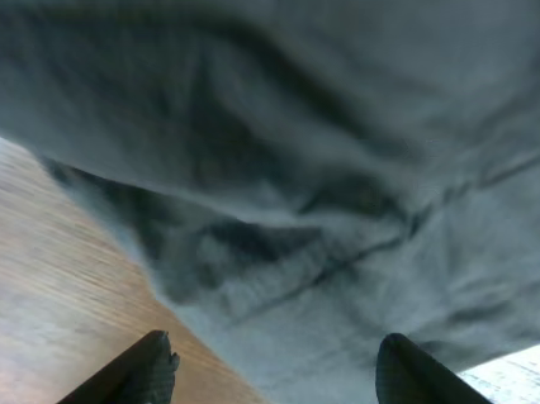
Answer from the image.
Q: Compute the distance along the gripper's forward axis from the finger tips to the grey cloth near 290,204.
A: Roughly 1.2 in ahead of the tips.
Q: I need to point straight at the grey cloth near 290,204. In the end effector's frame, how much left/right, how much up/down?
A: It's 0.2 in right and 0.9 in up.
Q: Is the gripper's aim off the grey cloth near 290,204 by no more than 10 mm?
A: no
